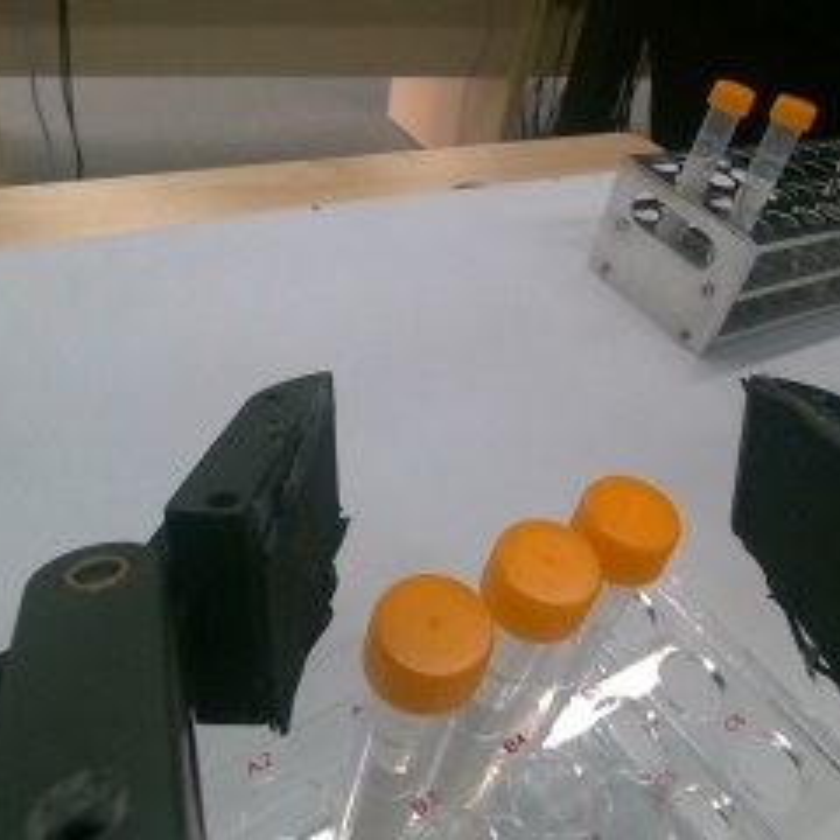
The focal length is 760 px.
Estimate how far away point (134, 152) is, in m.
1.917
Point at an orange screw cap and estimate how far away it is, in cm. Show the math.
Pixel: (624, 519)
Edges: (579, 508), (670, 554)
Size in the image = sqrt((670 - 579)**2 + (554 - 508)**2) = 102 px
Real size ~ 2.0 cm
Distance from the camera = focal length * real size / size in the image = 760 * 2.0 / 102 = 14.9 cm
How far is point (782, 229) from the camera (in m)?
0.400
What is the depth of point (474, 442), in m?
0.341
